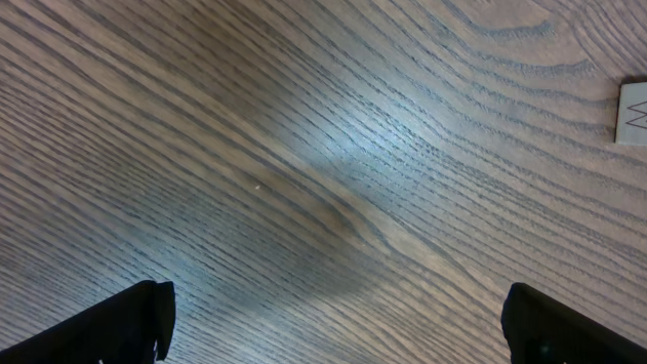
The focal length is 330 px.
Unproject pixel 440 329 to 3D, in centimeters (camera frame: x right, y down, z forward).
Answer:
(6.5, 8.2, 18.3)

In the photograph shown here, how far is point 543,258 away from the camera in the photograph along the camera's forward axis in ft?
0.60

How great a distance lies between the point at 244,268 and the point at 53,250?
0.09 m

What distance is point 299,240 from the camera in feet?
0.54

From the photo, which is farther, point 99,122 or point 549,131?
point 549,131

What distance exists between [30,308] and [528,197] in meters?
0.25

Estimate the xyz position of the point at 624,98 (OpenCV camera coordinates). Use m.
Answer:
(0.153, -0.042, 0.167)

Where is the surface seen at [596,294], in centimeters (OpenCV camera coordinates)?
(16.1, 6.6, 19.3)

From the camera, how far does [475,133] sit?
16.5 centimetres

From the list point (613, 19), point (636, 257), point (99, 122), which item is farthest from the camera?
point (636, 257)

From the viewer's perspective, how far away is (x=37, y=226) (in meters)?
0.15

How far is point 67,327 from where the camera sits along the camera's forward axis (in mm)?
66

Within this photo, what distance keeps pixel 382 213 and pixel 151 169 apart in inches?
4.32

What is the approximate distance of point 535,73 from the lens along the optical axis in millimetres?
163

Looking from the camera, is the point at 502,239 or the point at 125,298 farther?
the point at 502,239

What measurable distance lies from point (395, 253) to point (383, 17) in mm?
113

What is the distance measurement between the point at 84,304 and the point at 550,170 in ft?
0.79

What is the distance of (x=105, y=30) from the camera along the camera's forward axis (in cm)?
13.6

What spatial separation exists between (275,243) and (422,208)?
0.249ft

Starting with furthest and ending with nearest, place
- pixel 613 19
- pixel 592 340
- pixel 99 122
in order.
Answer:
pixel 613 19 > pixel 99 122 > pixel 592 340

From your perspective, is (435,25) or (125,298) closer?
(125,298)

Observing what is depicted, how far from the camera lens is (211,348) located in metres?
0.17

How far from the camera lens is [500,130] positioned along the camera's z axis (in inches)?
6.55
